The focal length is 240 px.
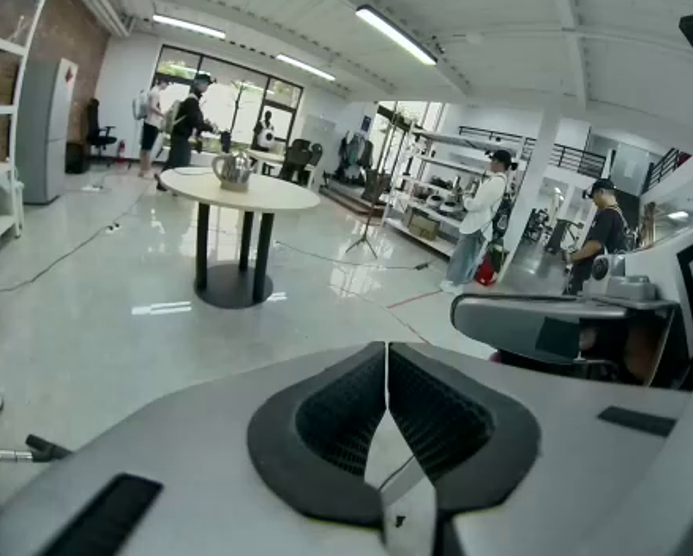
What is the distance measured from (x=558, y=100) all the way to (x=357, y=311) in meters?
3.921

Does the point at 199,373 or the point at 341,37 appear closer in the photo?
the point at 199,373

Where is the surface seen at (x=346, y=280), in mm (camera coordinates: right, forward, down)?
(-1, 2296, 25)

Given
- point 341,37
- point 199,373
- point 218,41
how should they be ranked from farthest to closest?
point 218,41
point 341,37
point 199,373

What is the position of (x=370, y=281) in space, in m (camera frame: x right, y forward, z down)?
(0.233, 2.385, 0.043)

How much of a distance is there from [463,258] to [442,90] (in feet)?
11.475

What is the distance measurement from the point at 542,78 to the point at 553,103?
499 mm

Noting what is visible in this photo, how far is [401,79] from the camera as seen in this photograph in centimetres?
369.4

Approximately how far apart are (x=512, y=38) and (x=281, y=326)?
353.7 centimetres

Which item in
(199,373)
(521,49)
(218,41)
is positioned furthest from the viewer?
(218,41)

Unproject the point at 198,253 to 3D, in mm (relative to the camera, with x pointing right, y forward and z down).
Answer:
(-998, 1510, -132)

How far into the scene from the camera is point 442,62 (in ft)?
8.016

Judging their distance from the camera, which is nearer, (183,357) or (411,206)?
(183,357)

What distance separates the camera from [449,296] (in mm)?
2478

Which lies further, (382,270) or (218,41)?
(218,41)

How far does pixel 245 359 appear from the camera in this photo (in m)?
1.303

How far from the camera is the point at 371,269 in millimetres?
2659

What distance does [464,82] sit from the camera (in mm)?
2838

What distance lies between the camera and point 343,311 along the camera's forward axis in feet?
6.107

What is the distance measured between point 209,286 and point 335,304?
3.136 feet

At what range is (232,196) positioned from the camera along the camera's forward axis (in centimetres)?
115.2

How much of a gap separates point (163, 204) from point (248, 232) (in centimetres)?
200.4

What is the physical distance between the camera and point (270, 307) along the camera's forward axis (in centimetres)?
170.6
